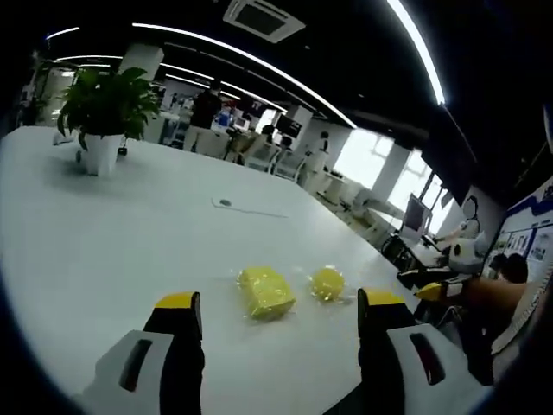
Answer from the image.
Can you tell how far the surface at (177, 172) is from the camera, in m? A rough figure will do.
0.63
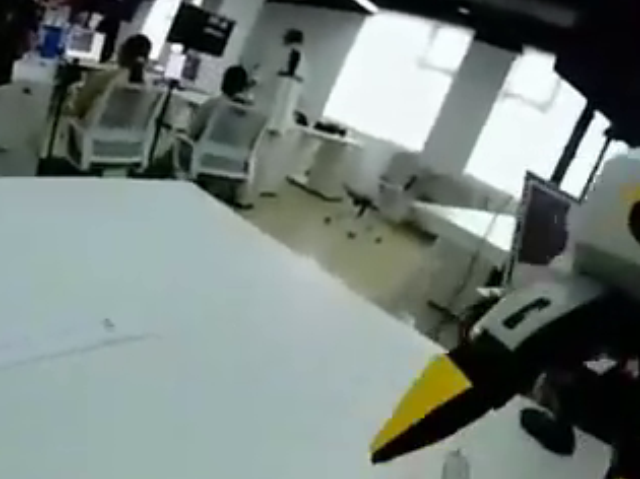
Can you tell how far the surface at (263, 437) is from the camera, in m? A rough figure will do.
0.41
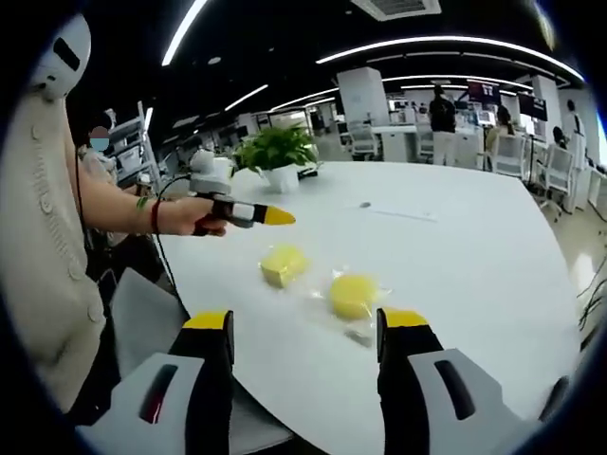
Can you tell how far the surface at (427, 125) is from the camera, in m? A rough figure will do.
2.40
